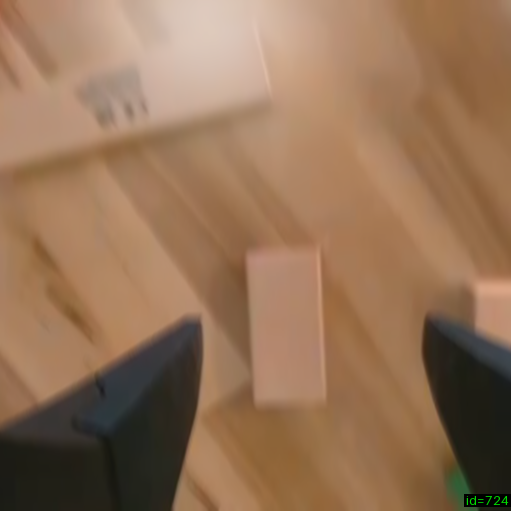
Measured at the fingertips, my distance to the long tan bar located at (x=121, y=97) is 13.8 centimetres.
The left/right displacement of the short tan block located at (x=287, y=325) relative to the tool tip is 0.5 centimetres to the left.
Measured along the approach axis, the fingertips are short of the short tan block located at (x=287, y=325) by 7.4 centimetres.
